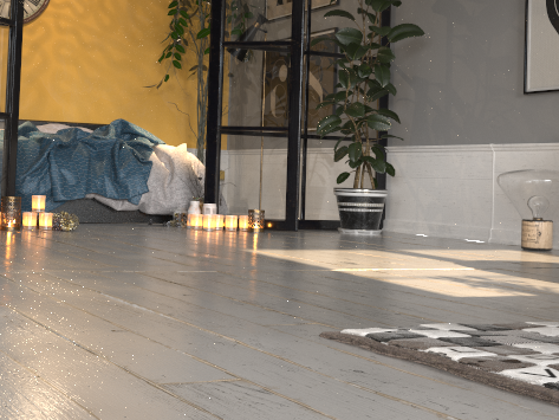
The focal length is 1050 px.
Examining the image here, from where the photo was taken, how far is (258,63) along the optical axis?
6737mm

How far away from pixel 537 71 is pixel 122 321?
4240 millimetres

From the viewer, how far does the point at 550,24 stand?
19.6 feet

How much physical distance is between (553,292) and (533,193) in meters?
2.21

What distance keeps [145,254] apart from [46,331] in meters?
2.19

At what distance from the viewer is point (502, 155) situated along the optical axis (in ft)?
20.9

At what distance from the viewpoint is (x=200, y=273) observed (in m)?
3.66

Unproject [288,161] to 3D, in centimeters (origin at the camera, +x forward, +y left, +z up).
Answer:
(667, -6, 31)

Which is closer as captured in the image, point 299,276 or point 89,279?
point 89,279

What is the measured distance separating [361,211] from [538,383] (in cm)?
507

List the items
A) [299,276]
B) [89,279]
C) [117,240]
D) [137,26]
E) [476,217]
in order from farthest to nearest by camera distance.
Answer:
1. [137,26]
2. [476,217]
3. [117,240]
4. [299,276]
5. [89,279]

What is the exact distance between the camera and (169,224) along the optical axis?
691 cm

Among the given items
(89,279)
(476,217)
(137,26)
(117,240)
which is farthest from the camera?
(137,26)

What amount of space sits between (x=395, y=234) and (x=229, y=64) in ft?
5.11

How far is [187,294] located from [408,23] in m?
4.68

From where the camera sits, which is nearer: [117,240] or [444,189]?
[117,240]

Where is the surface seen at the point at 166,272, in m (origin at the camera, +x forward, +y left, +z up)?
(3.63, 0.39, -0.21)

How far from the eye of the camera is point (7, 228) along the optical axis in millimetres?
5786

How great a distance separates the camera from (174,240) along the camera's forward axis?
5443 millimetres

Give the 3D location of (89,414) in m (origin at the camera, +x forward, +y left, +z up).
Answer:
(1.48, 0.26, -0.28)

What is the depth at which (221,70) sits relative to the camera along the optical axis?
6.82 metres

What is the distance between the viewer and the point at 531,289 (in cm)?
352

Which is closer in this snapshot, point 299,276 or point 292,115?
point 299,276
